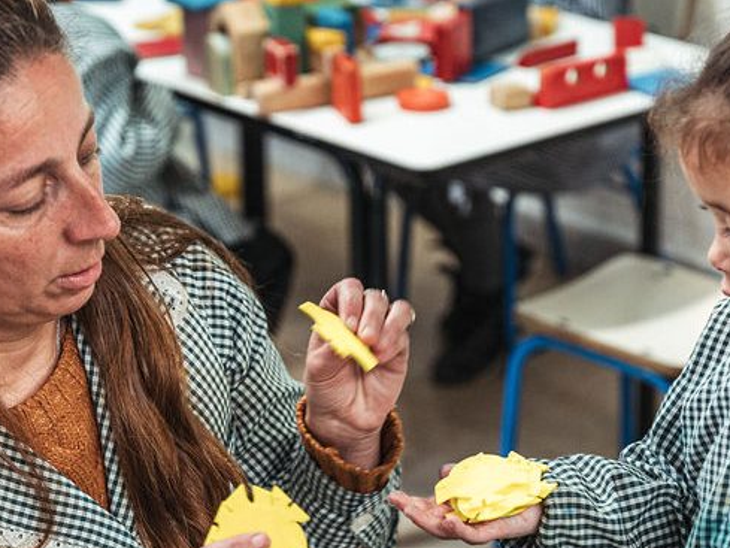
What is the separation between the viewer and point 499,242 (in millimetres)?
4507

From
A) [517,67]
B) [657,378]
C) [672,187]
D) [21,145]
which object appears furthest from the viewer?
[672,187]

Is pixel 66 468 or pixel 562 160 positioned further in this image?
pixel 562 160

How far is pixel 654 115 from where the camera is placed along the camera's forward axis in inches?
65.2

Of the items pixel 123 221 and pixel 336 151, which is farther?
pixel 336 151

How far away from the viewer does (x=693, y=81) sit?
156 cm

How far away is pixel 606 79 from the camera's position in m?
3.68

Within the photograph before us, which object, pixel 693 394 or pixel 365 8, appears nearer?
pixel 693 394

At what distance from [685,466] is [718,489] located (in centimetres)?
9

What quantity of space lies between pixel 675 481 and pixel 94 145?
63cm

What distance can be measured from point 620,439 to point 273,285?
2.77ft

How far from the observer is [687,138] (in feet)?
5.02

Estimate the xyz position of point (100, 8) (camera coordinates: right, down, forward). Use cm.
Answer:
(-63, -63, 441)

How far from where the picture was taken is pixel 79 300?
5.57ft

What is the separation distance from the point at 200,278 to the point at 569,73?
1.89 meters

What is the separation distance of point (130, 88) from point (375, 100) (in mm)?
495

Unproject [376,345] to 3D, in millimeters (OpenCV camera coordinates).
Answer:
(11, 66, 1699)

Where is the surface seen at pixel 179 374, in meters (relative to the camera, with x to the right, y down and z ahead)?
(-0.18, 0.10, 1.78)

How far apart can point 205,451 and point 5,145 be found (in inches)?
14.1

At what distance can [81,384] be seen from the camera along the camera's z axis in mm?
1780

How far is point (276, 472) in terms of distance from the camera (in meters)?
1.89

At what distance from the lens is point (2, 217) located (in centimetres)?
164

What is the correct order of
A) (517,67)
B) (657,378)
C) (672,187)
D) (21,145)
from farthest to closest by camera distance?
(672,187)
(517,67)
(657,378)
(21,145)
